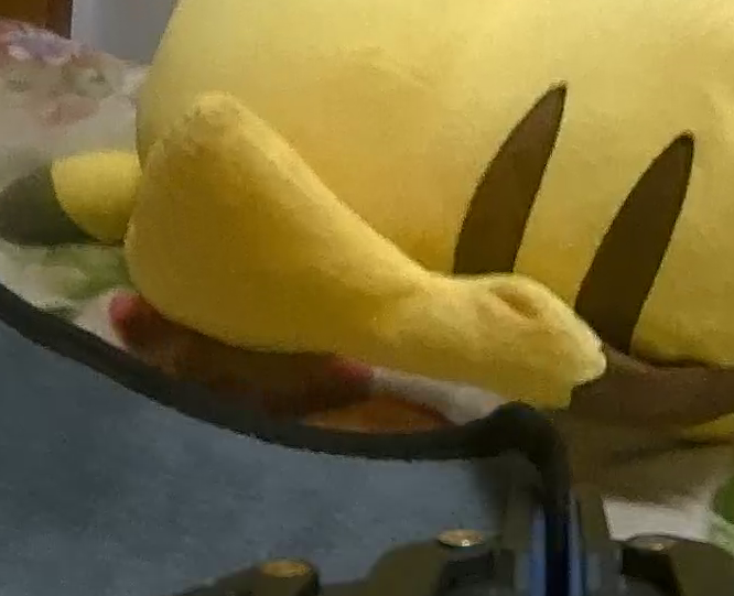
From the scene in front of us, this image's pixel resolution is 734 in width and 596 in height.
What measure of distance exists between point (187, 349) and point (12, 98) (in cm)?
44.0

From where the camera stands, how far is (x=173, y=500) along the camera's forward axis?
181 mm

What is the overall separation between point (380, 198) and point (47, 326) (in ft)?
0.562

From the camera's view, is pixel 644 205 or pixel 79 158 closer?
pixel 644 205

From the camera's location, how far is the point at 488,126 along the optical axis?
34.0 centimetres

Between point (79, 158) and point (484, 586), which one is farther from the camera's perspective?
point (79, 158)

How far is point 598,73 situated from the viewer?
0.321 meters

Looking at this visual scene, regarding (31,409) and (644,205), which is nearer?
(31,409)

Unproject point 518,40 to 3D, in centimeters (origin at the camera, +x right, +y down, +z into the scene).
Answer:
(6.4, -11.5, 34.6)

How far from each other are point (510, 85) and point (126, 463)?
0.761 feet

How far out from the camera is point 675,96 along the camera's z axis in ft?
0.993

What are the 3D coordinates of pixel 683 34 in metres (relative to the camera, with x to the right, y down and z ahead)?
(0.127, -0.111, 0.308)

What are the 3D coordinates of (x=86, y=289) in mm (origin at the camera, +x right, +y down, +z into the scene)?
(-157, -5, 436)

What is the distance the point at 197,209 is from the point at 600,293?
0.532 feet

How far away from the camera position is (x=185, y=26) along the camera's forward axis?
1.259 feet

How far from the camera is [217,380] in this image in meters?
0.374

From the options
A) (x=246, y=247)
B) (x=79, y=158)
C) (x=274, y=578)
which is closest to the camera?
(x=274, y=578)

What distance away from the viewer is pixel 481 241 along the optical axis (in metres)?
0.346

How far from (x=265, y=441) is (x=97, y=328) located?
238 mm

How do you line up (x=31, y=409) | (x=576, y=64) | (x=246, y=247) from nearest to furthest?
(x=31, y=409) < (x=246, y=247) < (x=576, y=64)

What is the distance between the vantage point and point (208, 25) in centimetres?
37.3

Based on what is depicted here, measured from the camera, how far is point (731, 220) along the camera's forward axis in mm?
290

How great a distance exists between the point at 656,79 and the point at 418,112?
101mm
